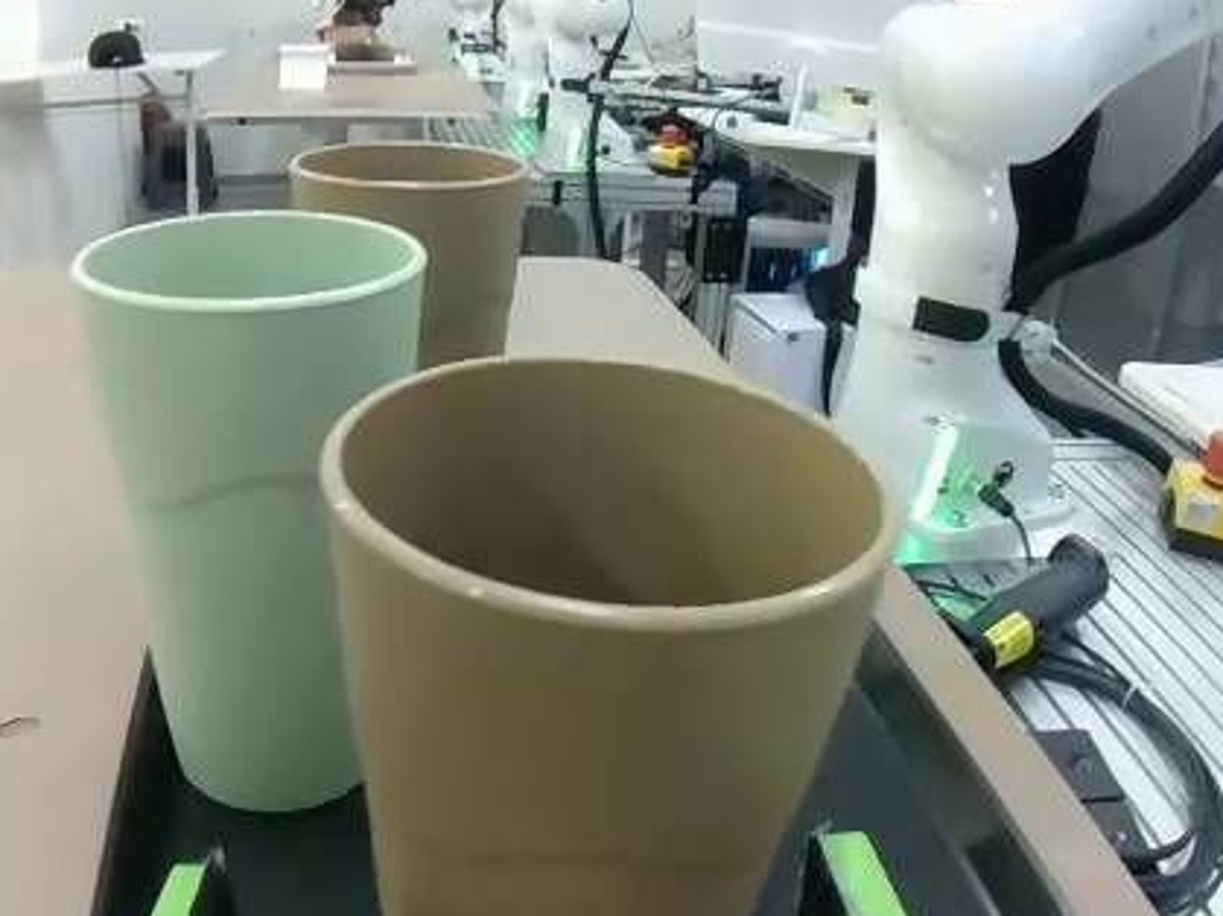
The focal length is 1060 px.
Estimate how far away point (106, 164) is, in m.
3.83
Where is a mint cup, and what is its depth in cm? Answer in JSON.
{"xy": [237, 328], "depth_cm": 21.6}
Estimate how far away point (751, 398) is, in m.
0.18
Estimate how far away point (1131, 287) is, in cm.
337.8
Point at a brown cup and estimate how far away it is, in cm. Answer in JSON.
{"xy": [614, 564], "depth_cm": 20.6}
